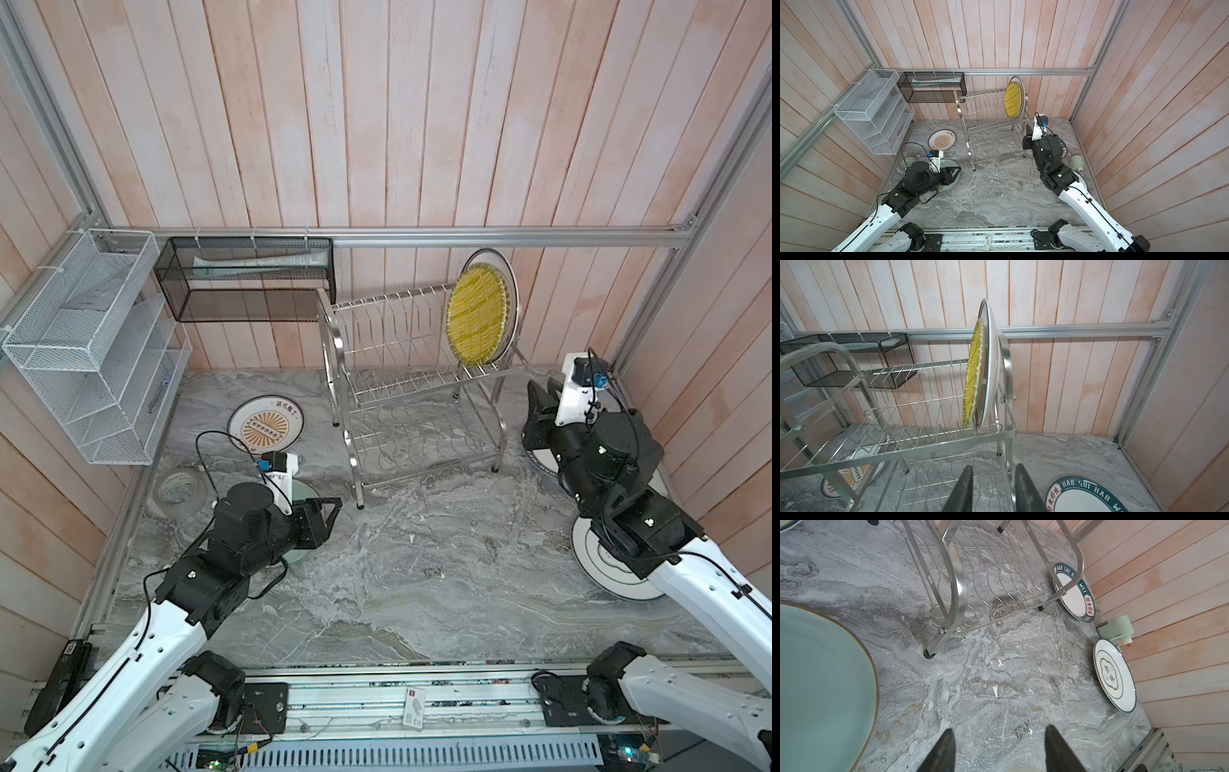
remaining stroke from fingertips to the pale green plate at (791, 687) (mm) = 94
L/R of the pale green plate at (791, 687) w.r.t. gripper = left
